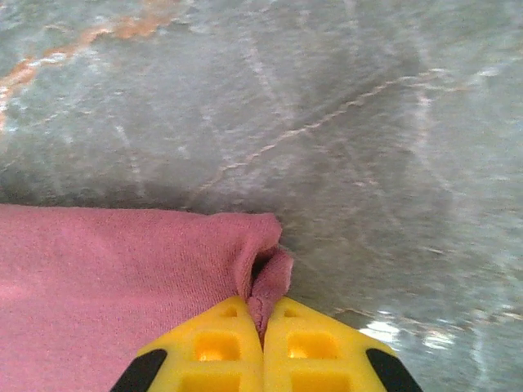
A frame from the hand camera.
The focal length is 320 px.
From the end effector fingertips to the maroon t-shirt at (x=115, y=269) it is 5 cm.
